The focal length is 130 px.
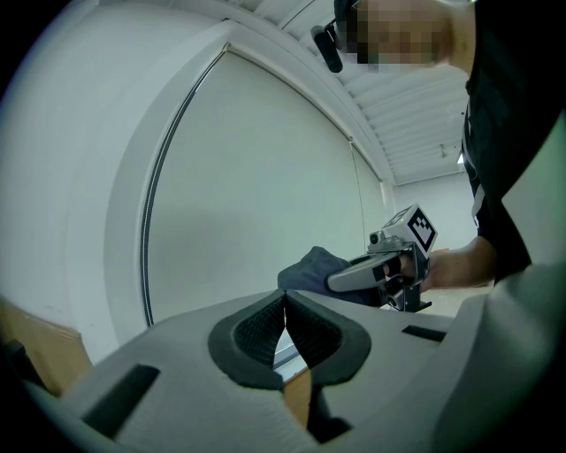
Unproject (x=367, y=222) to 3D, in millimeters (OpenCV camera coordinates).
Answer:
(1061, -38, 1544)

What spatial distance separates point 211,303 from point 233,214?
347mm

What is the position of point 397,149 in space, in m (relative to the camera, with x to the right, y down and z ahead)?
(2.443, -1.650, 2.132)

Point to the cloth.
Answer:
(317, 270)

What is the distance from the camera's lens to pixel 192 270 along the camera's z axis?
39.0 cm

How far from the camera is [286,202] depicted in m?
0.72

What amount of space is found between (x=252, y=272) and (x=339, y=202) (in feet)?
3.05

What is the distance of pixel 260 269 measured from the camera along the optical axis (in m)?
0.56

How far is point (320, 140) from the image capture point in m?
1.12

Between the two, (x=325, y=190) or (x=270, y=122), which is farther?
(x=325, y=190)

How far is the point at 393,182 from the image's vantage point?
3.18 metres

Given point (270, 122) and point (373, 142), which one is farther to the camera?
point (373, 142)

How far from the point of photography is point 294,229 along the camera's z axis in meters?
0.71

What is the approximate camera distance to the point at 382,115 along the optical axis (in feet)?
4.96

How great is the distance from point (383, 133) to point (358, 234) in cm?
220.0

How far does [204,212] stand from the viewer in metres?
0.45

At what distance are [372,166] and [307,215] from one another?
8.512ft

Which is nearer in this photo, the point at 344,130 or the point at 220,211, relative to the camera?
the point at 220,211
